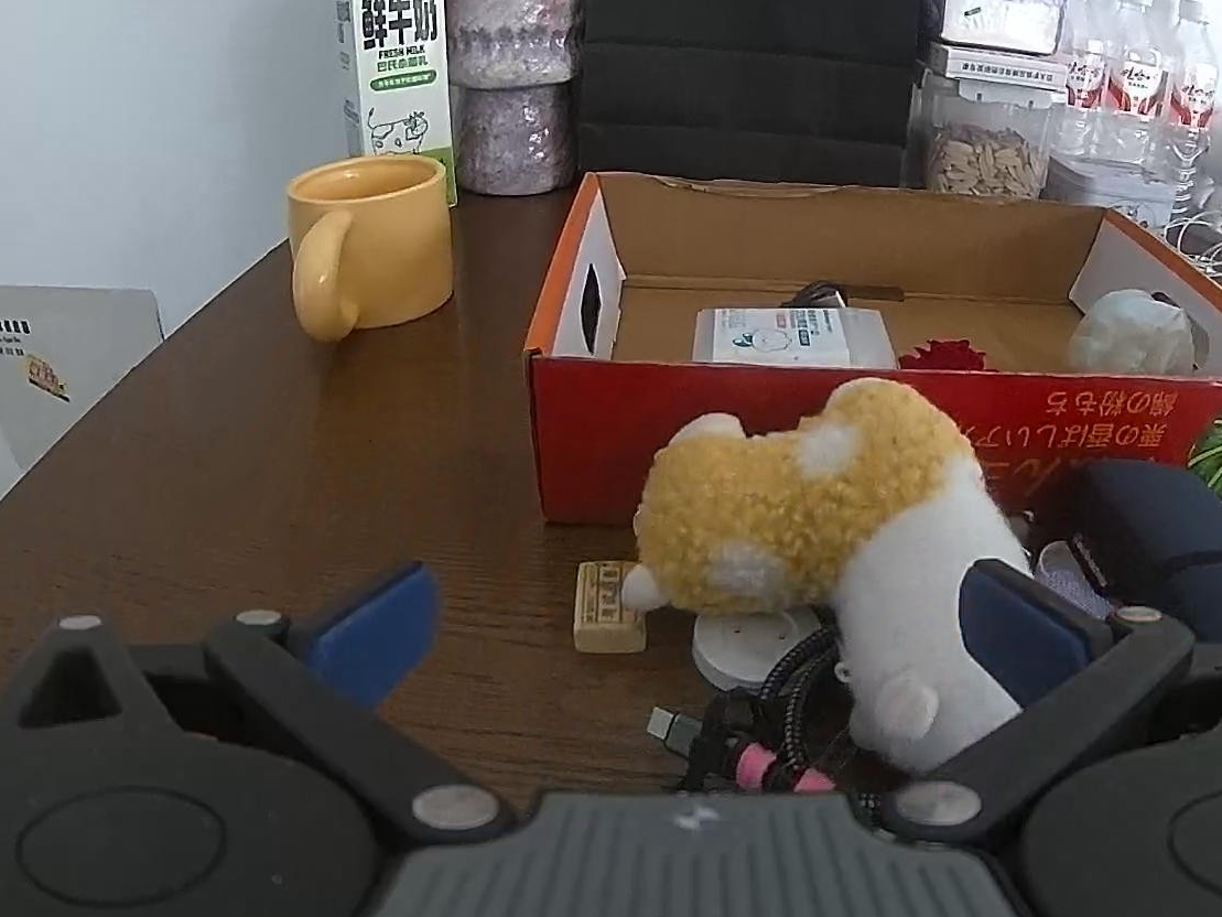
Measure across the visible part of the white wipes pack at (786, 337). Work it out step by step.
Actual size ≈ 8.4 cm
Opposite edges: (694, 337), (889, 337)
Apparent size = 889 − 694 = 195 px
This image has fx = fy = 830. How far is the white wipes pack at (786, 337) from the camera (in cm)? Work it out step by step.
Depth = focal length × actual size / apparent size = 830 × 8.4 / 195 = 35.8 cm
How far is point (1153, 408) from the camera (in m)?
0.280
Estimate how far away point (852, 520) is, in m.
0.218
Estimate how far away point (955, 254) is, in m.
0.491
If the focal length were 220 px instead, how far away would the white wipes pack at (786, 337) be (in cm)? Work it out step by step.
Depth = focal length × actual size / apparent size = 220 × 8.4 / 195 = 9.5 cm
